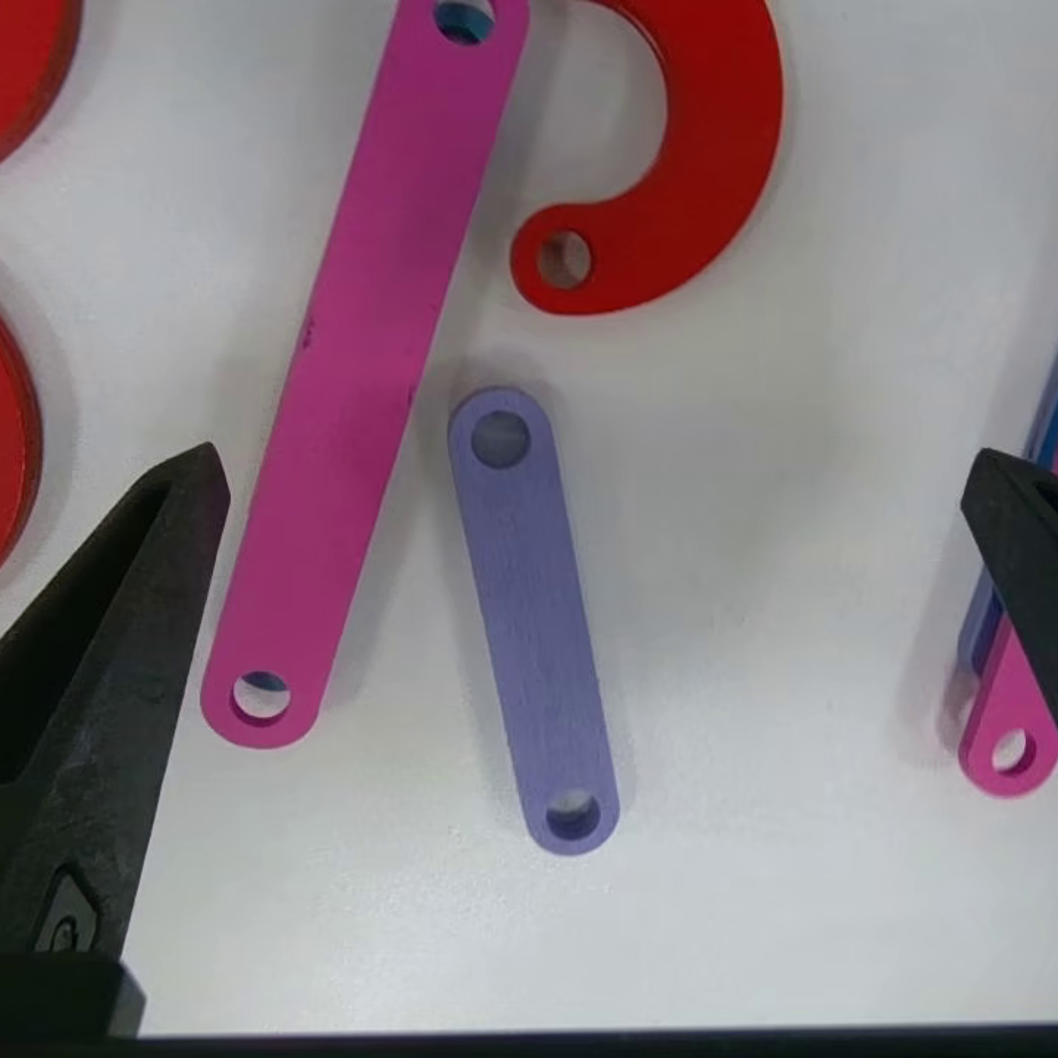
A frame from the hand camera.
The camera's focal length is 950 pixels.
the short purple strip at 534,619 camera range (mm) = 167
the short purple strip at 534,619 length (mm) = 87
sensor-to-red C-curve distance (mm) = 156
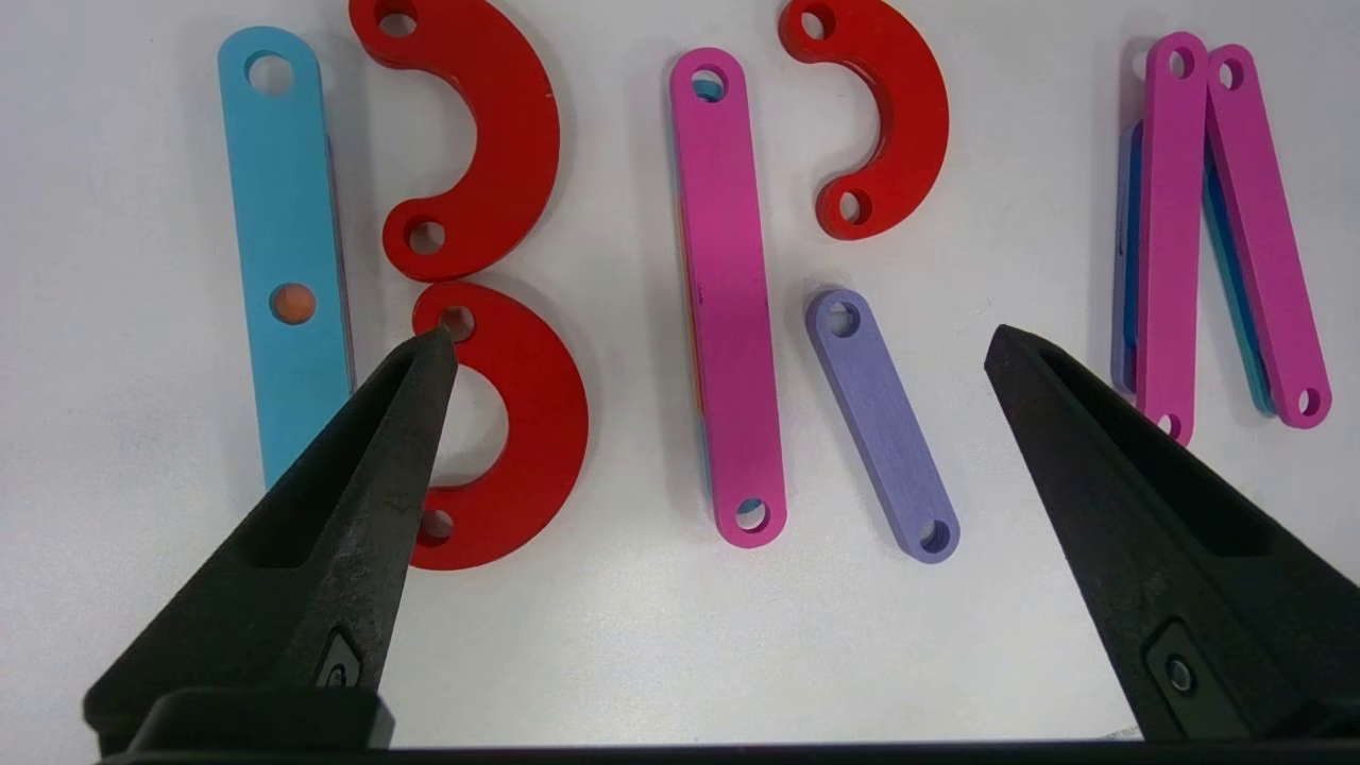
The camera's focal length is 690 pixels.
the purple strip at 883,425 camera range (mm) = 197
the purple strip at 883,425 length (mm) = 88
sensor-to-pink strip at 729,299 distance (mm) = 183
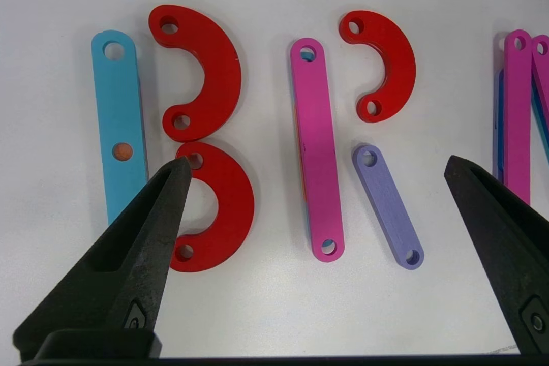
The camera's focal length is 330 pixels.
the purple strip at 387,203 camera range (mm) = 208
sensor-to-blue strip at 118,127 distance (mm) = 165
